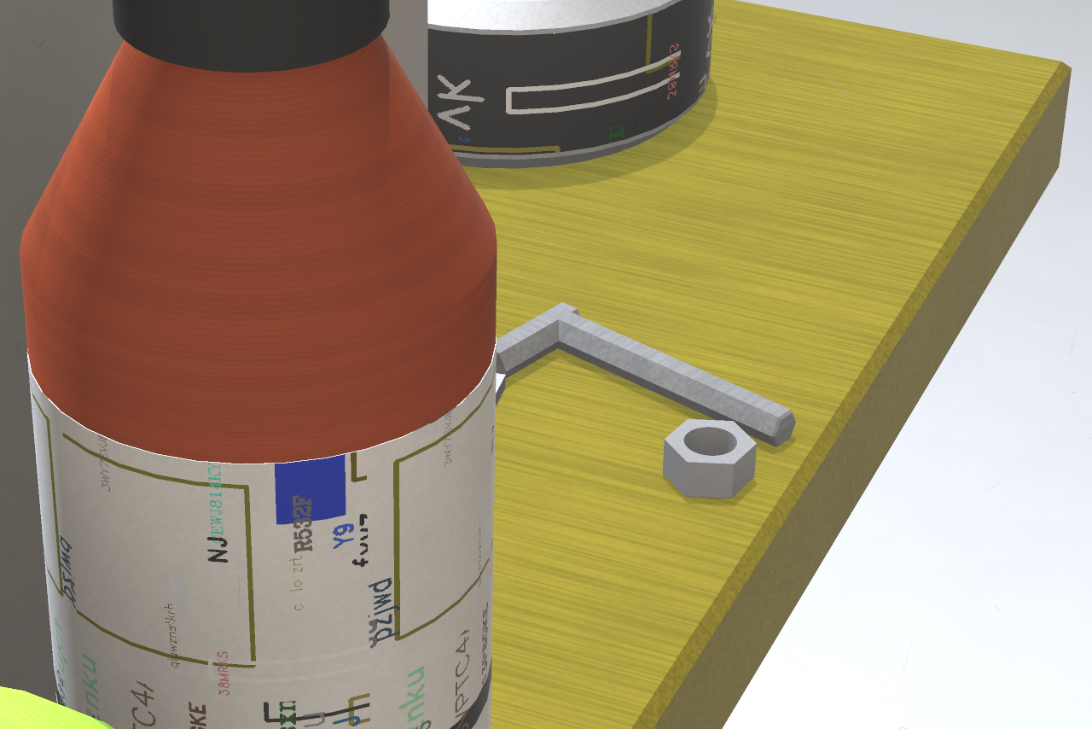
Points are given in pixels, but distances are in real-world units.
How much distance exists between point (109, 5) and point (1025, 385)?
1.35 m

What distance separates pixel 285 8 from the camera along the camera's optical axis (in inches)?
11.52

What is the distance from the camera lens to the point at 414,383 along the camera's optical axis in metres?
0.31

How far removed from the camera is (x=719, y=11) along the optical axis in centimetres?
61.3

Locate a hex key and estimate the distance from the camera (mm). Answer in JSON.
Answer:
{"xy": [642, 370], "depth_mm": 476}

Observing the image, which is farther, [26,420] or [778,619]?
[778,619]

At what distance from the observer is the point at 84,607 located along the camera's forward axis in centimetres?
32.7

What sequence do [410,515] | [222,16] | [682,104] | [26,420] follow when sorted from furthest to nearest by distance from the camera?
[682,104], [26,420], [410,515], [222,16]

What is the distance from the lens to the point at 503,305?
50.2 cm

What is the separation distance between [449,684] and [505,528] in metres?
0.11

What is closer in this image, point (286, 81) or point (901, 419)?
point (286, 81)

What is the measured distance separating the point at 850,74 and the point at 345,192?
30.1cm

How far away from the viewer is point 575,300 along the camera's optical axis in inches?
19.82

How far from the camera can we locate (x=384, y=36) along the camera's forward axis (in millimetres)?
405

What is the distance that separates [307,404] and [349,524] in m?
0.02

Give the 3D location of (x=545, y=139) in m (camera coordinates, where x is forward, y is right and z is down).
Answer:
(0.540, 0.000, -0.043)

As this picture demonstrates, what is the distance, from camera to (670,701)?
1.339ft

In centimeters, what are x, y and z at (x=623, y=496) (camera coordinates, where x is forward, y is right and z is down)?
(45.0, 1.2, 2.1)
